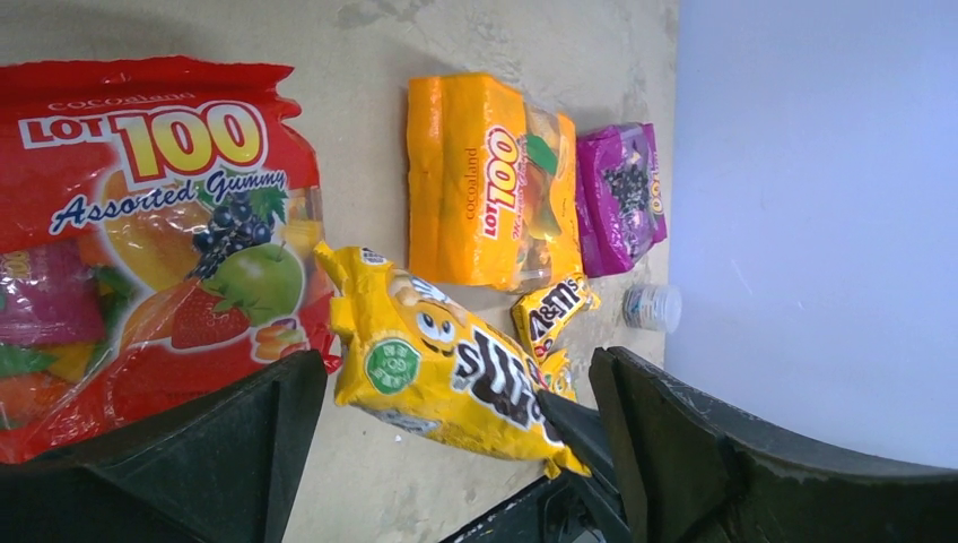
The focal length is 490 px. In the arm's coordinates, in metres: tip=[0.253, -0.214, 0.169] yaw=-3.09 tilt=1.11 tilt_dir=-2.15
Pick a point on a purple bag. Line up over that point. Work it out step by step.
Purple bag: pixel (620, 212)
Going straight down, the gripper lands at: (453, 357)
Error right in the picture ≈ 0.365 m
Error up in the picture ≈ 0.084 m
Picture right, in the arm's axes = (cos(yaw), sin(yaw)) = (cos(-3.09), sin(-3.09)) = (-0.999, -0.052)
Picture up, in the arm's axes = (-sin(yaw), cos(yaw)) = (0.052, -0.999)
Move = error right · picture right + error up · picture up = 0.365 · (-0.999, -0.052) + 0.084 · (0.052, -0.999) = (-0.360, -0.103) m
New position = tip + move = (0.253, -0.214) + (-0.360, -0.103) = (-0.107, -0.317) m
Length of the move = √((-0.360)² + (-0.103)²) = 0.374 m
Lined up before the move (within 0.02 m)? 0.374 ≥ 0.02, so no
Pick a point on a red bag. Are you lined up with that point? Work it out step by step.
Red bag: pixel (160, 174)
Going straight down, the gripper lands at: (453, 357)
Error right in the picture ≈ -0.056 m
Error up in the picture ≈ 0.057 m
Picture right, in the arm's axes = (cos(yaw), sin(yaw)) = (cos(-3.09), sin(-3.09)) = (-0.999, -0.052)
Picture up, in the arm's axes = (-sin(yaw), cos(yaw)) = (0.052, -0.999)
Move = error right · picture right + error up · picture up = -0.056 · (-0.999, -0.052) + 0.057 · (0.052, -0.999) = (0.059, -0.054) m
New position = tip + move = (0.253, -0.214) + (0.059, -0.054) = (0.312, -0.268) m
Length of the move = √(0.059² + (-0.054)²) = 0.080 m
Lined up (within 0.02 m)? 0.080 ≥ 0.02, so no
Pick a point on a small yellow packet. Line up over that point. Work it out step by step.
Small yellow packet: pixel (543, 310)
Going straight down, the gripper lands at: (453, 357)
Error right in the picture ≈ 0.267 m
Error up in the picture ≈ -0.012 m, ignoring height (the point only appears above the landing spot because of the viewpoint)
Picture right, in the arm's axes = (cos(yaw), sin(yaw)) = (cos(-3.09), sin(-3.09)) = (-0.999, -0.052)
Picture up, in the arm's axes = (-sin(yaw), cos(yaw)) = (0.052, -0.999)
Move = error right · picture right + error up · picture up = 0.267 · (-0.999, -0.052) + (-0.012) · (0.052, -0.999) = (-0.267, -0.002) m
New position = tip + move = (0.253, -0.214) + (-0.267, -0.002) = (-0.014, -0.216) m
Length of the move = √((-0.267)² + (-0.002)²) = 0.267 m
Lined up before the move (within 0.02 m)? 0.267 ≥ 0.02, so no
